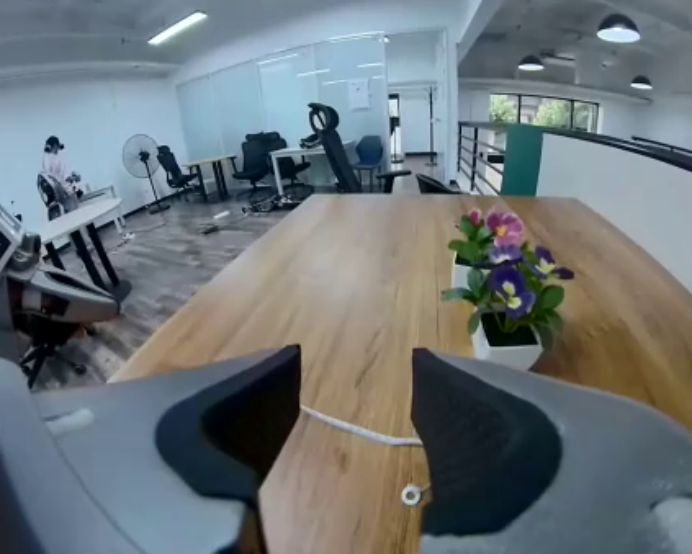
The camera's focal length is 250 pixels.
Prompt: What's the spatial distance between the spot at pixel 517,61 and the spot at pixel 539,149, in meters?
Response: 5.496 m.

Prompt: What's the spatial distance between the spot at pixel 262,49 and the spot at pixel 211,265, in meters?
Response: 3.694 m.

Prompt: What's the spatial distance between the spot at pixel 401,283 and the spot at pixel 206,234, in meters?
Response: 2.871 m.

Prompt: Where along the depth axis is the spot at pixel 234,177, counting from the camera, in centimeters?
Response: 350.2 cm.

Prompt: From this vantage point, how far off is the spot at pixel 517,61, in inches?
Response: 134.2 in.

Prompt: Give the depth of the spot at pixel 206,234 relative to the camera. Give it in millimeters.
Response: 2674 mm.

